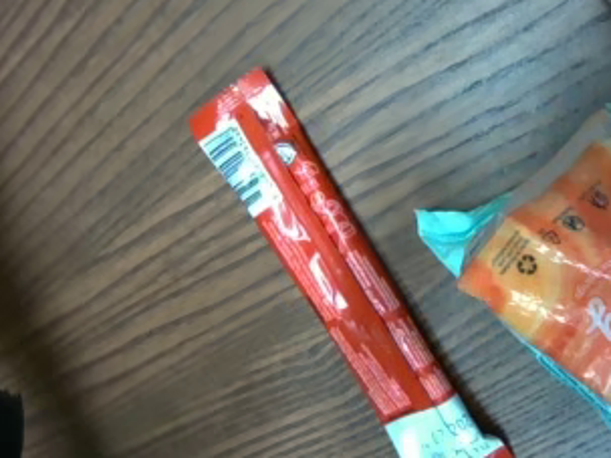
nearer to lens (the spot at (583, 83) / the spot at (495, 428)): spot at (583, 83)
range to the spot at (333, 293) (cm): 21.8
camera-to-spot at (537, 63) distance (cm): 19.1
camera-to-spot at (240, 95) distance (cm): 21.9
distance camera to the spot at (589, 162) (cm): 13.4
